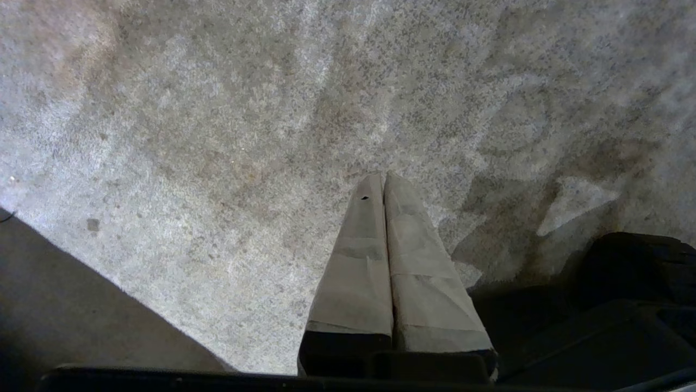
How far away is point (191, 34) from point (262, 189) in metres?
0.194

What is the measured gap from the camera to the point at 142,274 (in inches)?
20.97

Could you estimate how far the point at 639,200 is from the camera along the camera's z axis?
44.1cm

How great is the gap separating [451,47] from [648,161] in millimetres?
280

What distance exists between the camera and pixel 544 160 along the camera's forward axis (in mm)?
428

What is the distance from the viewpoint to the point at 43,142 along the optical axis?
45.7cm

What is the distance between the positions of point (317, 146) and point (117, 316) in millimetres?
442

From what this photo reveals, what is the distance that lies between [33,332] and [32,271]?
132 millimetres

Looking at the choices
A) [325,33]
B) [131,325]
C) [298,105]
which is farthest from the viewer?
[131,325]

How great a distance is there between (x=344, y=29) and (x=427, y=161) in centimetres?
17.9

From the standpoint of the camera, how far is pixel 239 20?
38.3 centimetres

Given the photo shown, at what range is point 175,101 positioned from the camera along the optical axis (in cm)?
42.3

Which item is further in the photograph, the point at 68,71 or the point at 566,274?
the point at 566,274

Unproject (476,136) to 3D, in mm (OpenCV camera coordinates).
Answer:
(154, -76, 420)

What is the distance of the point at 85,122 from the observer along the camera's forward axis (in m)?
0.442

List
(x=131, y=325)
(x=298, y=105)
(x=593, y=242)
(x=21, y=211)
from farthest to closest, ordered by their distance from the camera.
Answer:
(x=131, y=325) > (x=21, y=211) > (x=593, y=242) > (x=298, y=105)

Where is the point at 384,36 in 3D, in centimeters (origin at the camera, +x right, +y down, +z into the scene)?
(4.1, -17.7, 38.2)

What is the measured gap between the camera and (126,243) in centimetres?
51.2

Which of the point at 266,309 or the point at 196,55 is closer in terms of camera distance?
the point at 196,55

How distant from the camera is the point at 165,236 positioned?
0.502m

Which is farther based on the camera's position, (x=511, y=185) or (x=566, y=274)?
(x=566, y=274)

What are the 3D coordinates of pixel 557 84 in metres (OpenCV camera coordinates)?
(0.235, -0.129, 0.391)

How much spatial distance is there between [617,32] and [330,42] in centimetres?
30.3
